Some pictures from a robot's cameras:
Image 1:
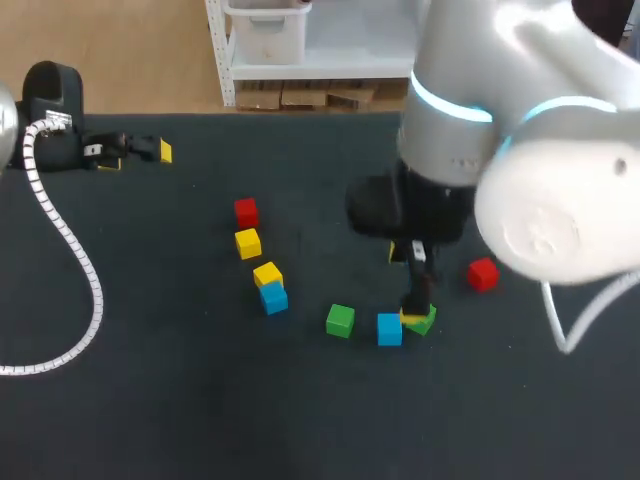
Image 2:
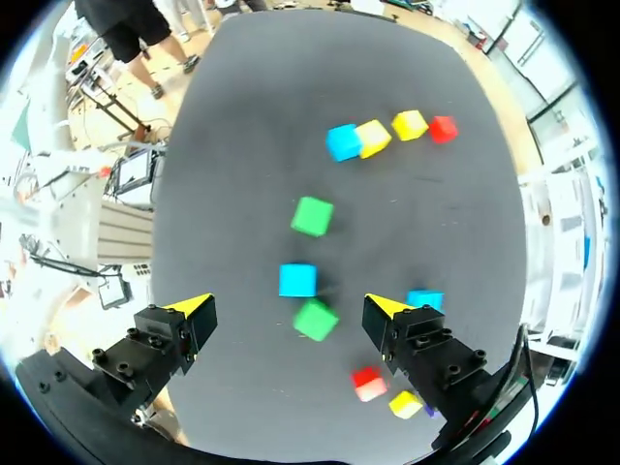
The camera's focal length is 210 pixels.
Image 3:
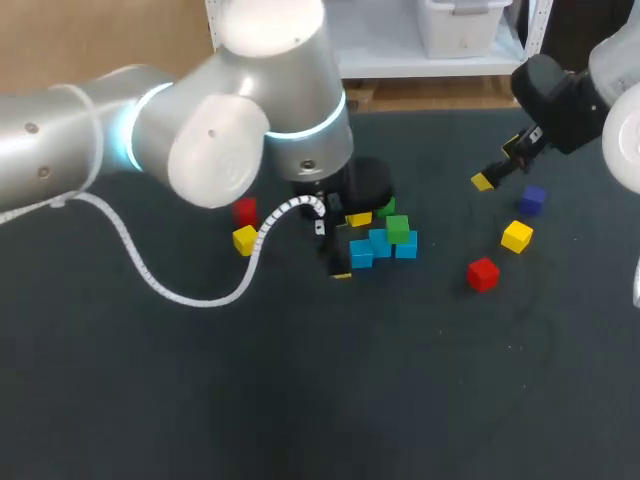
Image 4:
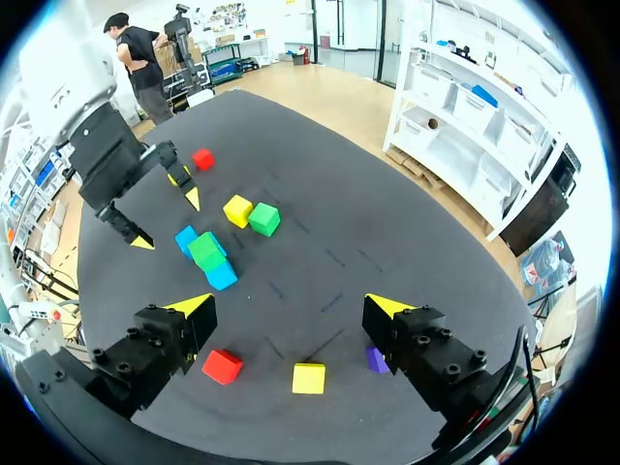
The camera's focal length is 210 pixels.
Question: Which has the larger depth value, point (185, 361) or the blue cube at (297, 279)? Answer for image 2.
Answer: The blue cube at (297, 279).

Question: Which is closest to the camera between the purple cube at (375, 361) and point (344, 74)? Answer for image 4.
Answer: The purple cube at (375, 361).

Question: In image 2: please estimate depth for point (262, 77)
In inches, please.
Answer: 9.9 inches.

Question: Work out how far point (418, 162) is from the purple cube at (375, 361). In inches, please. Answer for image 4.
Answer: 63.8 inches.

